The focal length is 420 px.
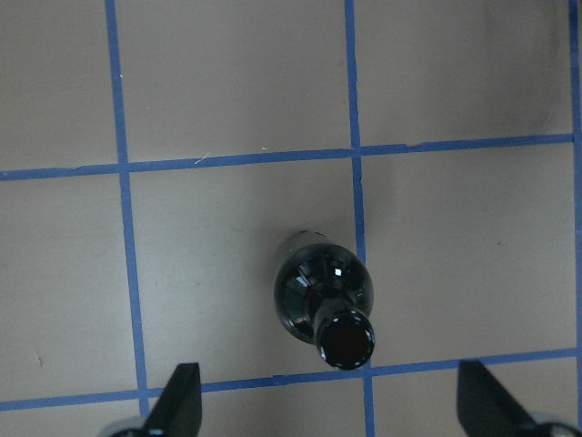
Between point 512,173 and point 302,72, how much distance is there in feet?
0.823

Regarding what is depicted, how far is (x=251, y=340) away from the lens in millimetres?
451

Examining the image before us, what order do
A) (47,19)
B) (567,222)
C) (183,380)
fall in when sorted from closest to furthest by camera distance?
(183,380) < (47,19) < (567,222)

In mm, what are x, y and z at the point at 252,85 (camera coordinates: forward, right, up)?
(434, -44, 137)

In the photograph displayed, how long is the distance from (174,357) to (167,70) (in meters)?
0.299

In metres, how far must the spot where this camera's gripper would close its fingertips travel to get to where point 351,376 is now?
0.324

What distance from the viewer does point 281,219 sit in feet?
1.458

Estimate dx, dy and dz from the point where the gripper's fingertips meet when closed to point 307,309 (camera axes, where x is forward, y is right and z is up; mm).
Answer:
(105, -4, 1)

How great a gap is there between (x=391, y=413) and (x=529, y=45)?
1.397ft

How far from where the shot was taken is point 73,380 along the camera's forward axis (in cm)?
44.3

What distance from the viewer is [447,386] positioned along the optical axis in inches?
18.36

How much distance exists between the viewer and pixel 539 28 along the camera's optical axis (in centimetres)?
44.8

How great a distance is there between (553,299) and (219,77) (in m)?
0.436

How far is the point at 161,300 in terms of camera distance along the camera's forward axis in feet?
1.453

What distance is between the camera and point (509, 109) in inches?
17.76

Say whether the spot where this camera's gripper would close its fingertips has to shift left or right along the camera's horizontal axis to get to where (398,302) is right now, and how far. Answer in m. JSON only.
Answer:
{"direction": "right", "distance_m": 0.101}

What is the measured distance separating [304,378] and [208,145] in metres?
0.269

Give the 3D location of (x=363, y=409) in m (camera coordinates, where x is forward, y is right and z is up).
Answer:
(0.462, 0.075, -0.210)

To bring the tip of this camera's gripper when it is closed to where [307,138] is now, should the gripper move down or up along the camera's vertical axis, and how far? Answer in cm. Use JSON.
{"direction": "up", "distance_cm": 14.1}

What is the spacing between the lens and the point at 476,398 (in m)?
0.131

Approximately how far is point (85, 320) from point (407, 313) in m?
0.343

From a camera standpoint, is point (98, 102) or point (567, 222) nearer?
point (98, 102)

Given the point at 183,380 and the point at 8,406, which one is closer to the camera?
the point at 183,380

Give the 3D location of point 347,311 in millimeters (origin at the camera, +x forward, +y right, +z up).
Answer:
(207, 26, -46)

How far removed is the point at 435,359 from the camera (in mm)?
464

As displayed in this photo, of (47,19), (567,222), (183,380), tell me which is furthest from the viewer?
(567,222)
